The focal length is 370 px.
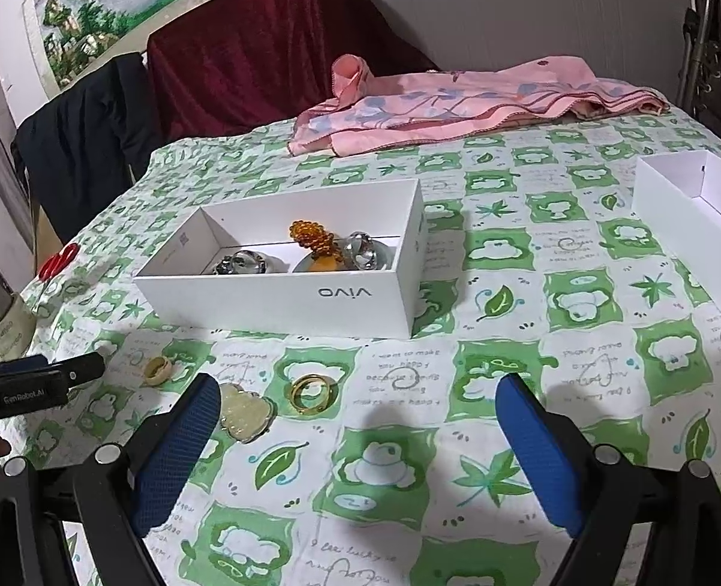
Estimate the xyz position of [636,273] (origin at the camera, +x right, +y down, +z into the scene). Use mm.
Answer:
(164, -10, 175)

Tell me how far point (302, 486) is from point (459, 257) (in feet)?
0.53

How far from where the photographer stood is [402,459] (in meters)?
0.14

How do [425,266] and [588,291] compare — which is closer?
[588,291]

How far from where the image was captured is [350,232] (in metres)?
0.27

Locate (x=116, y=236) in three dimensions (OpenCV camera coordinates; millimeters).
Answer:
(-343, -76, 430)

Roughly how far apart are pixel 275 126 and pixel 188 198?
22.4 cm

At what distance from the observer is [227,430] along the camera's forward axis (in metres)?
0.17

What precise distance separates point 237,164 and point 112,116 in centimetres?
56.8

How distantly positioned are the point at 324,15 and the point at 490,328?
56.3cm

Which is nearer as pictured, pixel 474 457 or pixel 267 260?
pixel 474 457

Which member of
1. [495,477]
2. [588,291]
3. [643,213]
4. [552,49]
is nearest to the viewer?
[495,477]

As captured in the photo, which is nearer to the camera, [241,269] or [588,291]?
[588,291]

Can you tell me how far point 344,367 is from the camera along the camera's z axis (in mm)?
186

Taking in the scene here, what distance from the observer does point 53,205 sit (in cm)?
76.5

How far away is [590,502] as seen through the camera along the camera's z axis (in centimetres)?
5.7

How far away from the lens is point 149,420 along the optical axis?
81 mm

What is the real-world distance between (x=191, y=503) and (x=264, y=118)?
64.9 centimetres

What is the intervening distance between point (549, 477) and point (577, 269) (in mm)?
157

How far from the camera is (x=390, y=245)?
253mm

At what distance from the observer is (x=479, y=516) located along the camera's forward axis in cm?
11.4

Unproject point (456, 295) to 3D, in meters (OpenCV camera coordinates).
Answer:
(0.054, 0.002, 0.202)

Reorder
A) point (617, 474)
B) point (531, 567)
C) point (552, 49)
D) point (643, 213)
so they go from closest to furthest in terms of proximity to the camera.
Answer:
point (617, 474)
point (531, 567)
point (643, 213)
point (552, 49)
